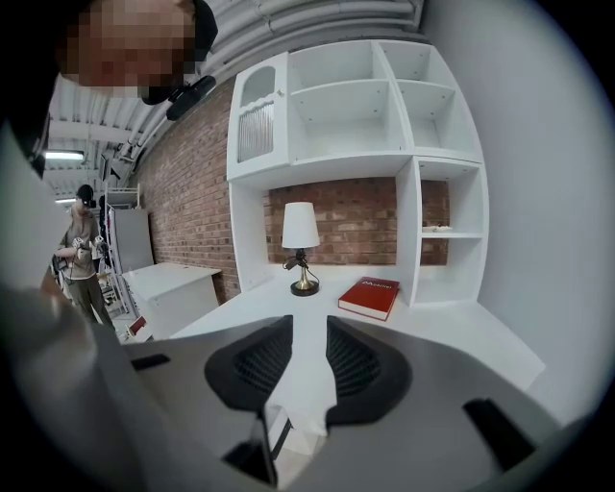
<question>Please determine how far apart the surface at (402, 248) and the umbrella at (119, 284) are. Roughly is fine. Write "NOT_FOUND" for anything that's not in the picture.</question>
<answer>NOT_FOUND</answer>
